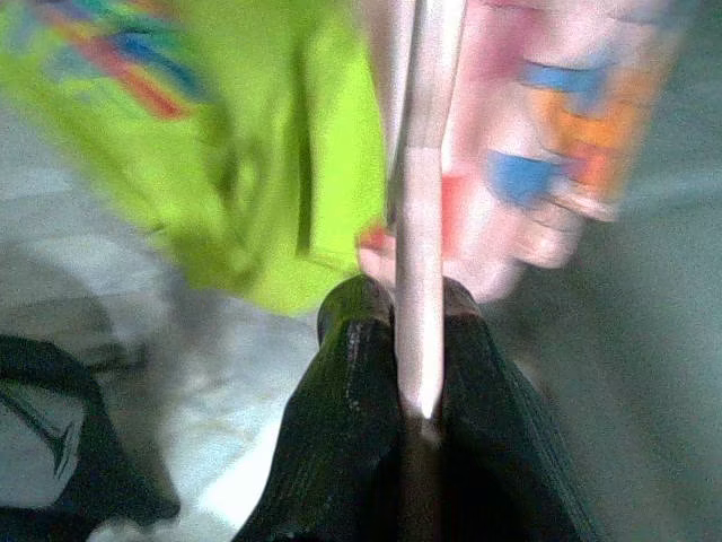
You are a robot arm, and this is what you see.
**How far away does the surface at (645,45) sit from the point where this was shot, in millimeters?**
approx. 286 millimeters

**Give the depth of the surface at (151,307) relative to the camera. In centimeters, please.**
approx. 83.8 centimeters

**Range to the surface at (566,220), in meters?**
approx. 0.401 meters

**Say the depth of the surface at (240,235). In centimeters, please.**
approx. 46.6 centimeters

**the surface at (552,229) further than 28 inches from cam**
no

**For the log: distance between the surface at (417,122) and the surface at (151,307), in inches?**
approx. 34.0 inches

